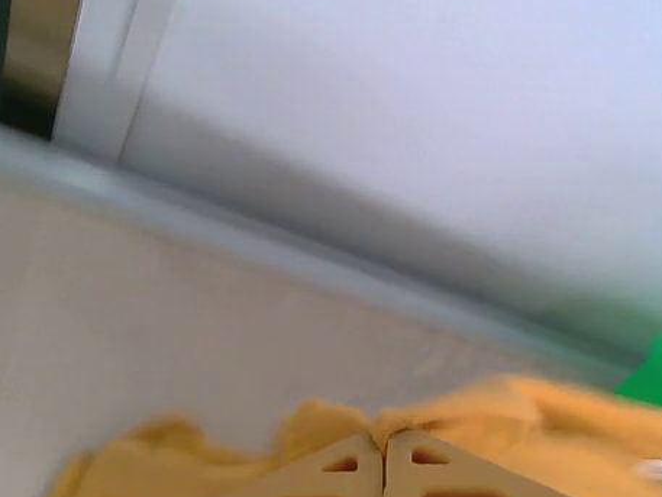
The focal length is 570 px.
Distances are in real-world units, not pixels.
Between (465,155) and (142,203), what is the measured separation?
1.014 ft

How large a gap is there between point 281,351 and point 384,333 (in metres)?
0.118

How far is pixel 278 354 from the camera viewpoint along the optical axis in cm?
50.1

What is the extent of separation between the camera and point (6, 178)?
1.548ft

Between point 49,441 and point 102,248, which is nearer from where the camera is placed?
point 49,441

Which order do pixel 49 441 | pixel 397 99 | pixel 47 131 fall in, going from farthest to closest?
pixel 47 131 → pixel 397 99 → pixel 49 441

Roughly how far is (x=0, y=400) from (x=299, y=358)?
0.738ft

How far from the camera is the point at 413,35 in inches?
18.18

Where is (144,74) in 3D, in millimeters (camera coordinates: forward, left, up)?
(516, 166, 155)

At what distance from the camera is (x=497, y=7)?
0.436 metres

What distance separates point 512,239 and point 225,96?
0.356m

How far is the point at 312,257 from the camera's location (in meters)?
0.584

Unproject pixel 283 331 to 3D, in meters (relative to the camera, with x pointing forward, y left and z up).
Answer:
(0.516, 0.042, -0.075)

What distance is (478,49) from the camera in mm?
465

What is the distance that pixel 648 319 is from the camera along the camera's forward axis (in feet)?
2.511

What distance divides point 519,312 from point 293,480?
2.423ft

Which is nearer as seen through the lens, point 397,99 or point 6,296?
point 6,296

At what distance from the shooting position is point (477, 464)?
0.076 metres

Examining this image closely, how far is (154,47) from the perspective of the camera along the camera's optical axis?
1.619 ft

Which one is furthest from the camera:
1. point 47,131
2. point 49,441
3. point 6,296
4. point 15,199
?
point 47,131

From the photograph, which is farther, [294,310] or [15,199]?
[294,310]

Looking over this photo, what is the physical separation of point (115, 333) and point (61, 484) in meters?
0.113

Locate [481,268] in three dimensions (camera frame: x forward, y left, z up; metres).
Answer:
(0.694, -0.189, -0.025)
